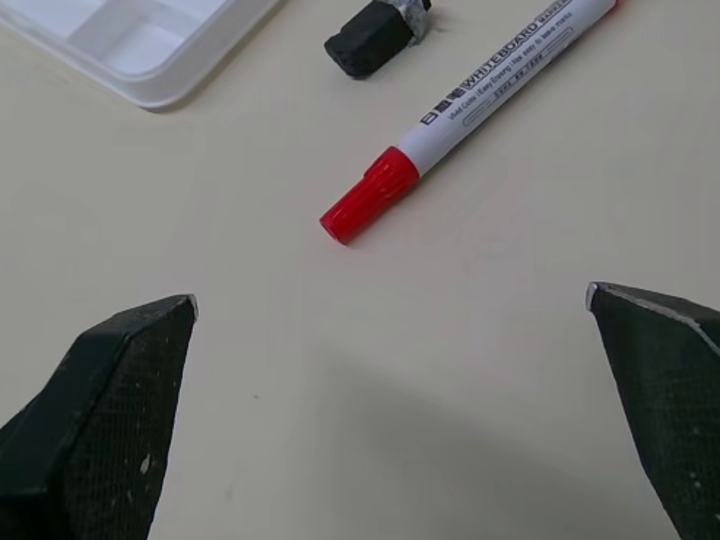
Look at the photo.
Estimate depth: the spot at <194, 16>.
Options: 41 centimetres | 24 centimetres
Answer: 24 centimetres
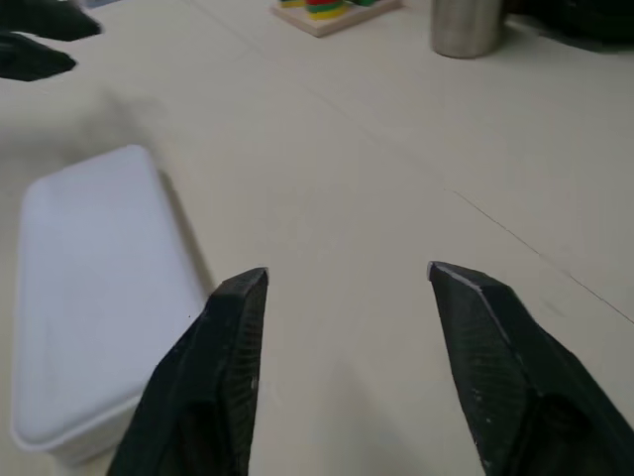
Estimate depth: the spot at <188, 334>.
Options: 10 centimetres | 7 centimetres
Answer: 7 centimetres
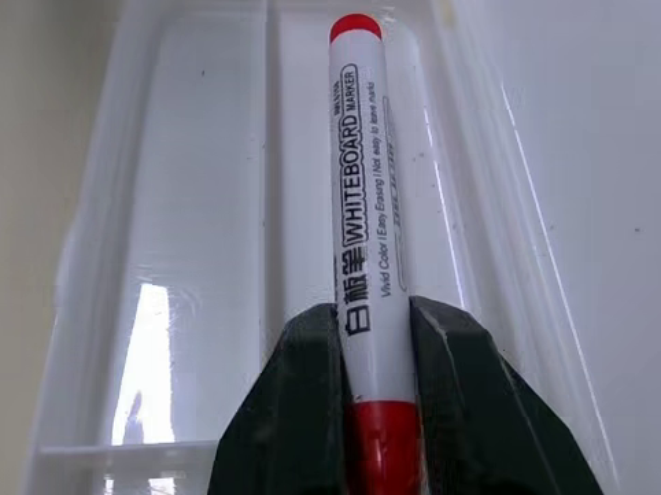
Estimate depth: the spot at <169, 295>.
Options: 26 centimetres | 12 centimetres | 6 centimetres
Answer: 12 centimetres
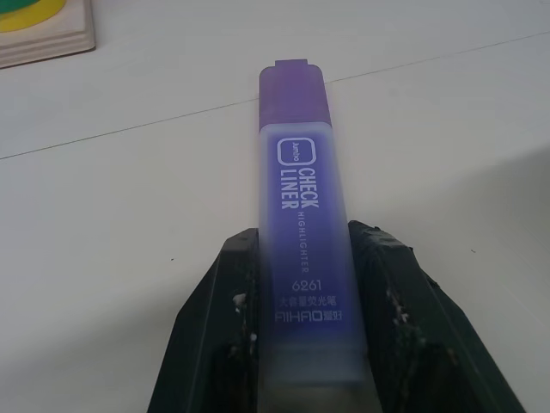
Estimate depth: the spot at <317, 95>.
Options: 12 centimetres | 25 centimetres | 50 centimetres
Answer: 12 centimetres
